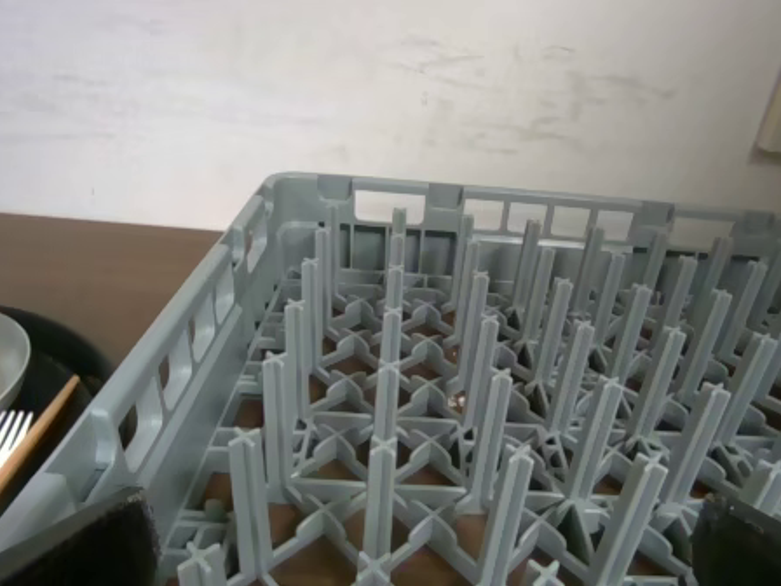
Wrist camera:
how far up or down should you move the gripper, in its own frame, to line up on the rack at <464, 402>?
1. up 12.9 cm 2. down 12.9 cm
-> 2
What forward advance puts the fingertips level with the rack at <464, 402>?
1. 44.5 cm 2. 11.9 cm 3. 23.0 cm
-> 3
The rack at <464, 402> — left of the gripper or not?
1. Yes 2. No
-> 2
